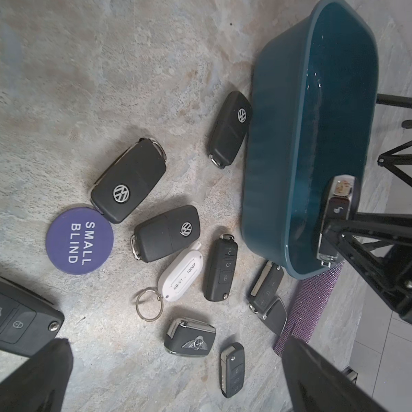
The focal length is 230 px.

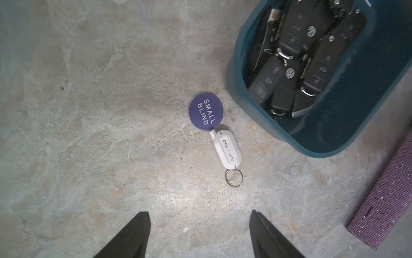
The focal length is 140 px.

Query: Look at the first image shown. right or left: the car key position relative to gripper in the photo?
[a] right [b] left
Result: [a] right
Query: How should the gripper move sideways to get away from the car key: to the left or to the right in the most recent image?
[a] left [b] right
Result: [a] left
